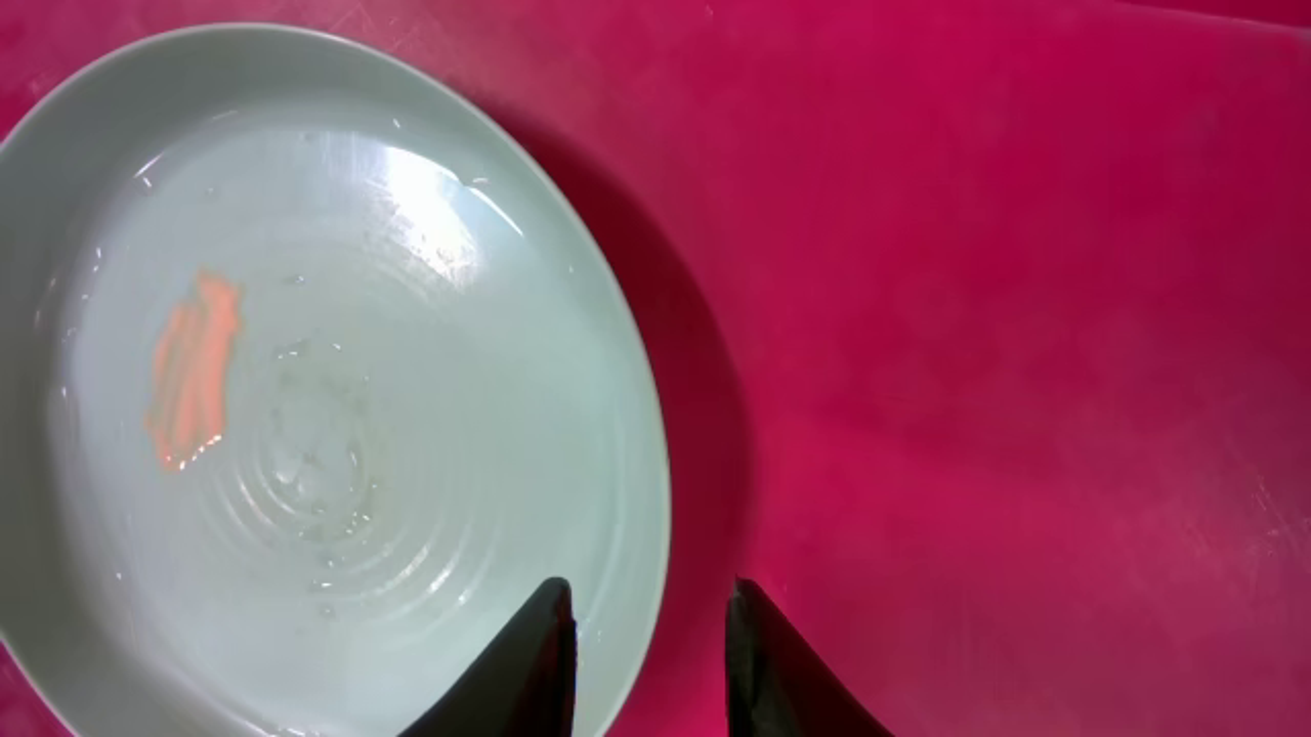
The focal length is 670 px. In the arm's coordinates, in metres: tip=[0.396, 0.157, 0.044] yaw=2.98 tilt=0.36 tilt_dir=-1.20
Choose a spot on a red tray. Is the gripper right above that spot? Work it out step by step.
Red tray: at (1025, 308)
Going straight down, the gripper lands at: (694, 500)
Error right in the image: about 0.063 m
Error up in the image: about 0.043 m
Image right, in the arm's axes = (cos(yaw), sin(yaw)) = (cos(2.98), sin(2.98)) = (-0.987, 0.161)
Image up, in the arm's axes = (-sin(yaw), cos(yaw)) = (-0.161, -0.987)
Move = error right * image right + error up * image up = 0.063 * (-0.987, 0.161) + 0.043 * (-0.161, -0.987) = (-0.069, -0.032) m
Goal = tip + move = (0.396, 0.157) + (-0.069, -0.032) = (0.327, 0.125) m
Distance to move = sqrt((-0.069)^2 + (-0.032)^2) = 0.076 m
Lined up (within 0.02 m)? 0.076 >= 0.02, so no
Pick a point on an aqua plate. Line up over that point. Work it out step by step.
Aqua plate: at (310, 369)
Going straight down, the gripper lands at: (694, 500)
Error right in the image: about -0.091 m
Error up in the image: about 0.026 m
Image right, in the arm's axes = (cos(yaw), sin(yaw)) = (cos(2.98), sin(2.98)) = (-0.987, 0.161)
Image up, in the arm's axes = (-sin(yaw), cos(yaw)) = (-0.161, -0.987)
Move = error right * image right + error up * image up = -0.091 * (-0.987, 0.161) + 0.026 * (-0.161, -0.987) = (0.086, -0.040) m
Goal = tip + move = (0.396, 0.157) + (0.086, -0.040) = (0.482, 0.117) m
Distance to move = sqrt(0.086^2 + (-0.040)^2) = 0.095 m
Lined up before moving (within 0.02 m)? 0.095 >= 0.02, so no
